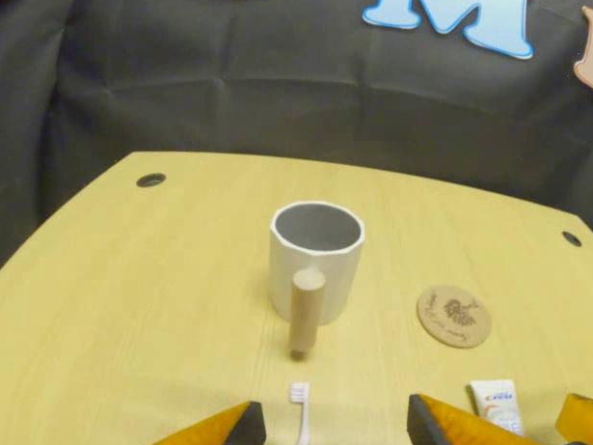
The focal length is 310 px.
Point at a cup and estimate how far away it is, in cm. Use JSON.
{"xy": [316, 226], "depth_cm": 30.1}
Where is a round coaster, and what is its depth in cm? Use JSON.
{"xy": [453, 316], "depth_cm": 32.0}
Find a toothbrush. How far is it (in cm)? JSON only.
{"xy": [299, 390], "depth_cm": 23.7}
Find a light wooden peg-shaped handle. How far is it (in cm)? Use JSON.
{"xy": [308, 279], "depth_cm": 20.0}
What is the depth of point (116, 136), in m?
0.58
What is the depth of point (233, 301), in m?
0.31
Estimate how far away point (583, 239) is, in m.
0.53
